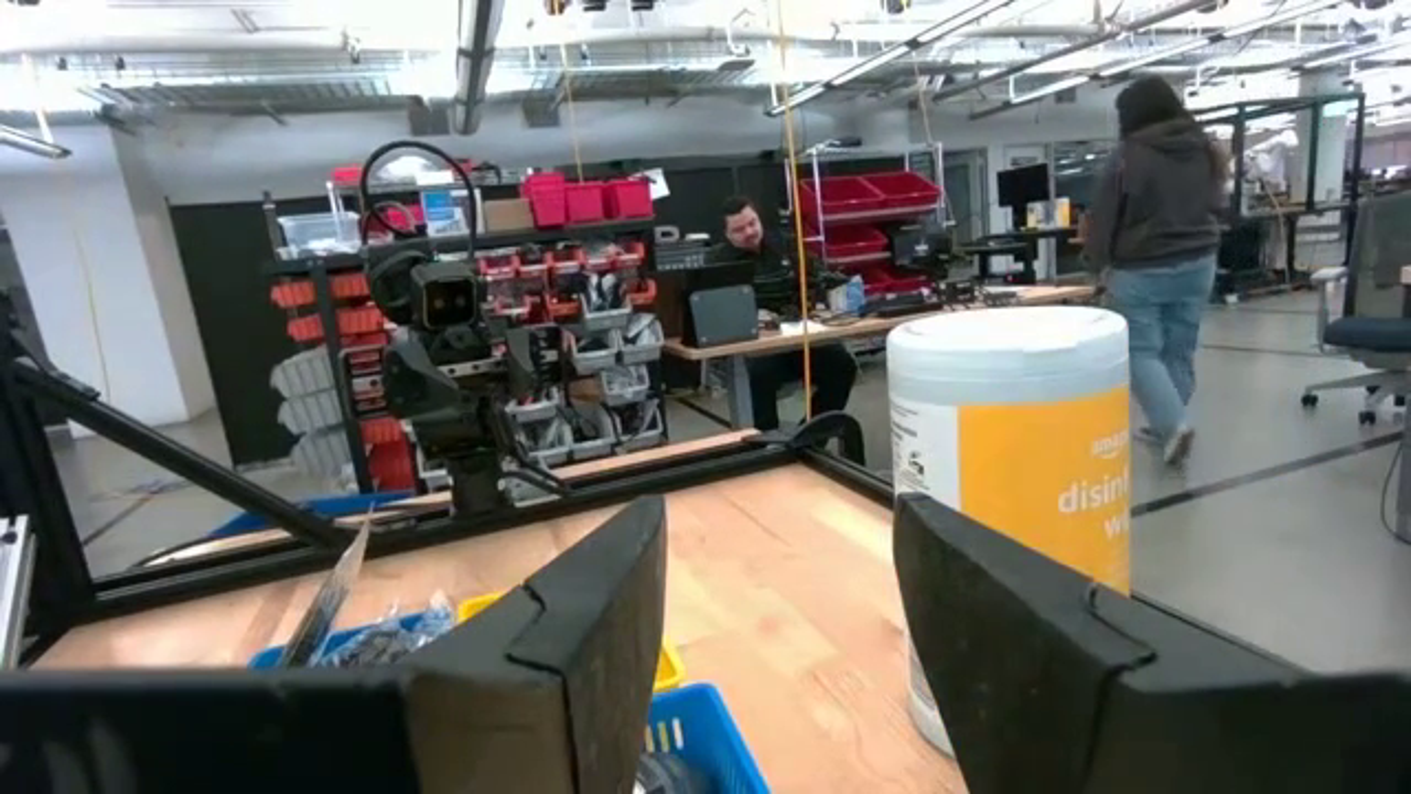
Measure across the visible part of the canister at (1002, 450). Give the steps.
True span ≈ 9.8 cm
Opposite edges: (893, 453), (1126, 448)
Span in the image = √((1126 − 893)² + (453 − 448)²) = 233 px
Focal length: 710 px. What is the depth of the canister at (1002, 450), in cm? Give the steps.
Distance from the camera = focal length × true span / span in the image = 710 × 9.8 / 233 = 29.9 cm
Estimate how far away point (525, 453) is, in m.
0.796
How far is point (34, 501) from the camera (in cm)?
59.5
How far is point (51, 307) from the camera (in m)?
4.283
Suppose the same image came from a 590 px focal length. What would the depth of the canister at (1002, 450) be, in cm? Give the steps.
Distance from the camera = focal length × true span / span in the image = 590 × 9.8 / 233 = 24.8 cm
